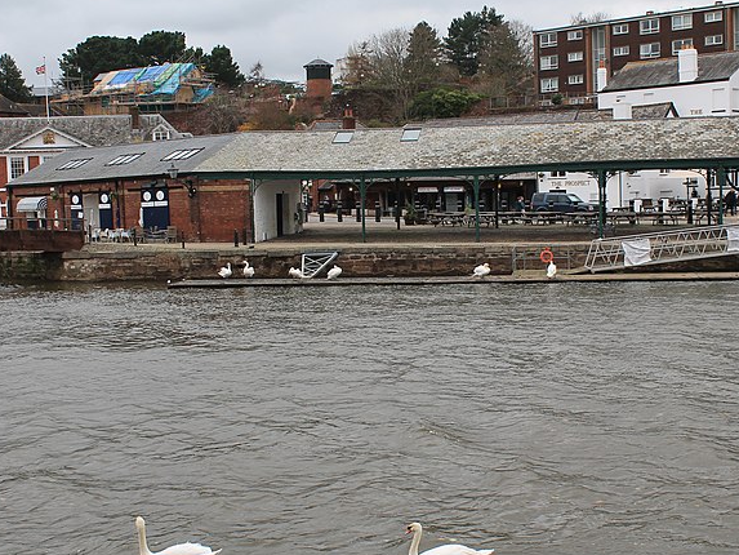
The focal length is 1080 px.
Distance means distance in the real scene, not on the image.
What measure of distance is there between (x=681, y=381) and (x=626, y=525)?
743cm

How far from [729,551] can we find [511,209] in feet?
159

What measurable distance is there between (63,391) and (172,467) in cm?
593

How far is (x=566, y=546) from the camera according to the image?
37.9 ft

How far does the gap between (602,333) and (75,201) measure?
31739 millimetres

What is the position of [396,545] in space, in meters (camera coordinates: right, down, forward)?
(0.30, 2.94, 11.79)

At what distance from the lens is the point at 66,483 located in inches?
565

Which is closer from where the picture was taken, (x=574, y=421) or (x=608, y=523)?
(x=608, y=523)

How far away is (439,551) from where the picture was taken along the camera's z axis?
11.2m

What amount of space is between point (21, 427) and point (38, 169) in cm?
3779

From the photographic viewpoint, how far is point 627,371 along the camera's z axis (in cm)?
1995

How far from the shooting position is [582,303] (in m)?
28.8

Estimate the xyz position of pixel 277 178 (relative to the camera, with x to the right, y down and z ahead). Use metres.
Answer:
(-3.53, -3.81, 41.77)

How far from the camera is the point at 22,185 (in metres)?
50.2

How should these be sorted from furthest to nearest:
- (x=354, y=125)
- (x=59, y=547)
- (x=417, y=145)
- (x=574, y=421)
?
(x=354, y=125)
(x=417, y=145)
(x=574, y=421)
(x=59, y=547)

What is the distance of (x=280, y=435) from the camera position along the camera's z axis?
640 inches

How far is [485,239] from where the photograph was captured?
41.4m

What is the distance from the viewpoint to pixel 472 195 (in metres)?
60.4

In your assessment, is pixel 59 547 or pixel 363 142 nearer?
pixel 59 547

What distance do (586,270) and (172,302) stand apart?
13009 mm

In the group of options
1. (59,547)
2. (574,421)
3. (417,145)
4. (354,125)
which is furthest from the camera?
(354,125)

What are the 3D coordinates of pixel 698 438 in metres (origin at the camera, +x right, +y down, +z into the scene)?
(4.70, 2.30, 15.25)

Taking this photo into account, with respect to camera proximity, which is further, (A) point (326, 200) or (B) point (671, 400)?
(A) point (326, 200)
